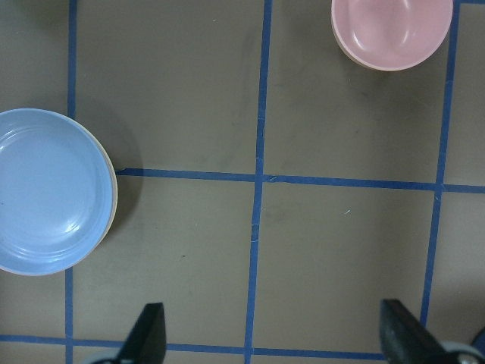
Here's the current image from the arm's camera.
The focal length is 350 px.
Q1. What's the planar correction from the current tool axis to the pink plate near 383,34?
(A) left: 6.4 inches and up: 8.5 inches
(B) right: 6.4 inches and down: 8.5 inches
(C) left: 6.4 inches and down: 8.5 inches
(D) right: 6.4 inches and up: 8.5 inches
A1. D

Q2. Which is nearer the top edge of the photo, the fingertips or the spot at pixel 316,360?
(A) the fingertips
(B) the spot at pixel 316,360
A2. A

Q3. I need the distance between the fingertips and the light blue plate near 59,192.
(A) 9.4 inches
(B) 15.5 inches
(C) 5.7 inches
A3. B

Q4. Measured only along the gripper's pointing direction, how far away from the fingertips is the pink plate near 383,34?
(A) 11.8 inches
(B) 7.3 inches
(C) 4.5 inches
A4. A

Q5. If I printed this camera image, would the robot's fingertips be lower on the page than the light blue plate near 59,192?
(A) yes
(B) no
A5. A

